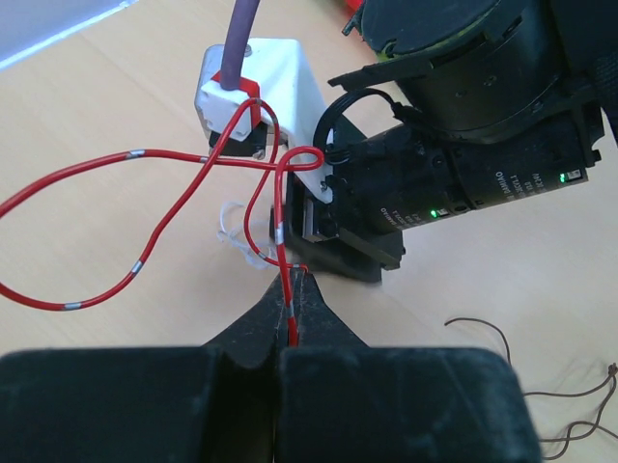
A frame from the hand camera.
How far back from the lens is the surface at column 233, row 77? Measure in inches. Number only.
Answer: 5.8
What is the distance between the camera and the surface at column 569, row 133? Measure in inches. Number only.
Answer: 5.7
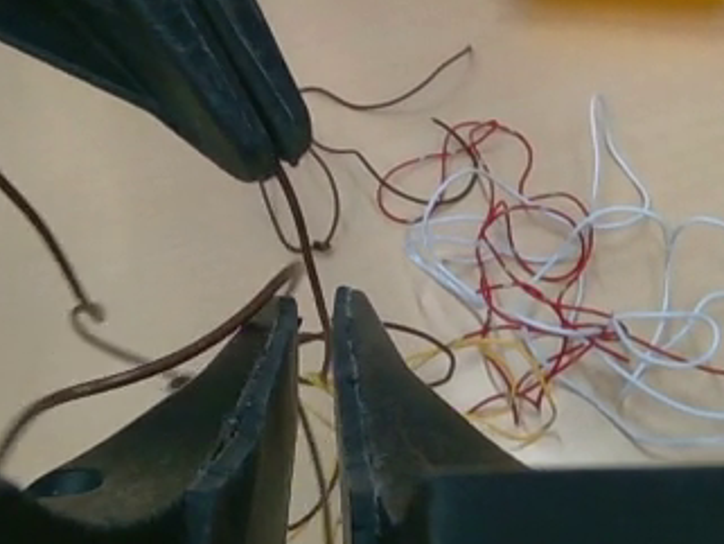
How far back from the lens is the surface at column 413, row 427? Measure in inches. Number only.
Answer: 3.6
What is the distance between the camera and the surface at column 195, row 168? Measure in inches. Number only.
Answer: 16.9
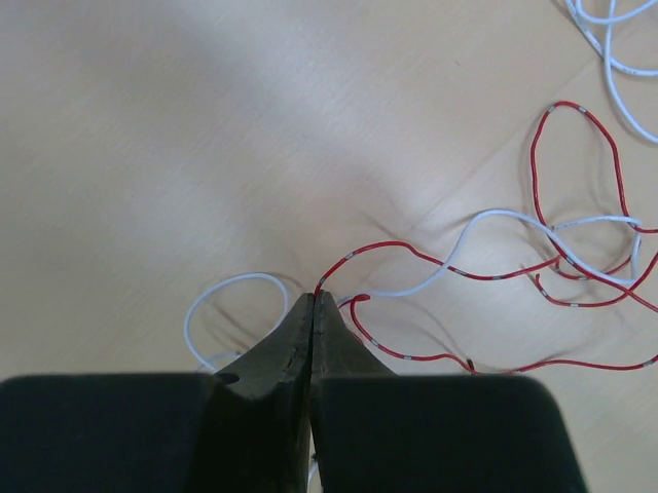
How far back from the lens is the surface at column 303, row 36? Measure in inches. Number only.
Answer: 5.9
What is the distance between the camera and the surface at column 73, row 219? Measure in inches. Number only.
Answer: 6.3
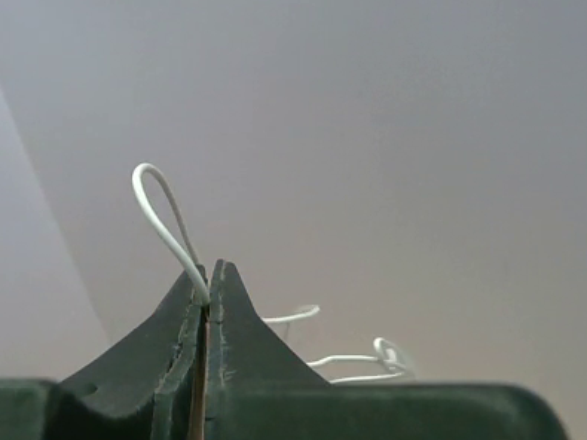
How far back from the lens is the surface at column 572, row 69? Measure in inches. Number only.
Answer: 21.1
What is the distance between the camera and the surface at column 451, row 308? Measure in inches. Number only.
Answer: 27.6
